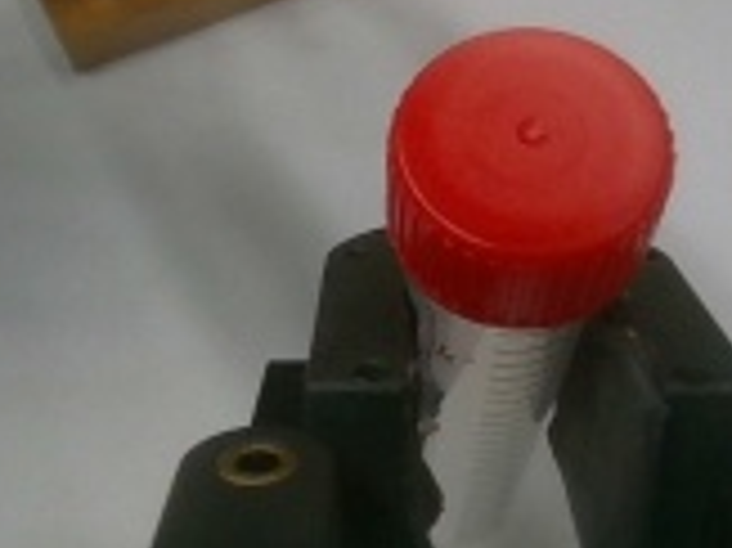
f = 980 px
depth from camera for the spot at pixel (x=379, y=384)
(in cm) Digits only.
8
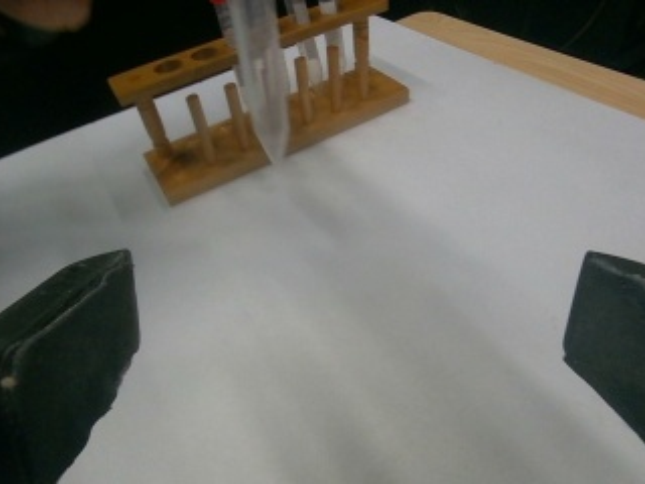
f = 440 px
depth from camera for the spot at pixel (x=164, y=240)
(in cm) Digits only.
32
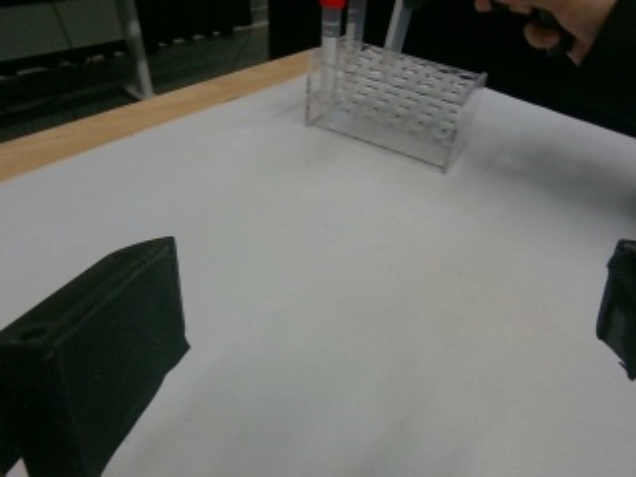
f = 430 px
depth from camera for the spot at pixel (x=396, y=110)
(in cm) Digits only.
40
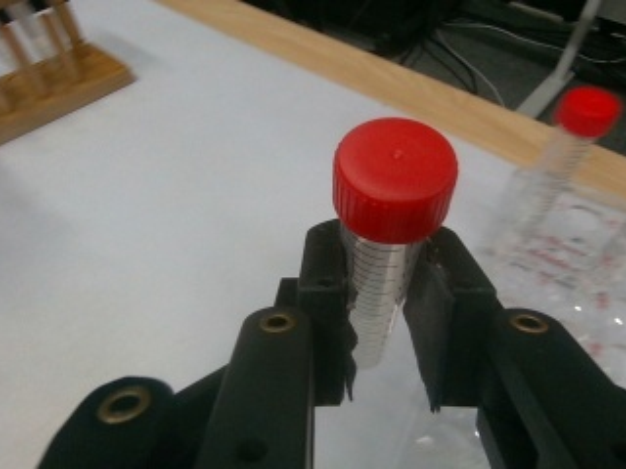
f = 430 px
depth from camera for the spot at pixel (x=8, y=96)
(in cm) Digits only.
36
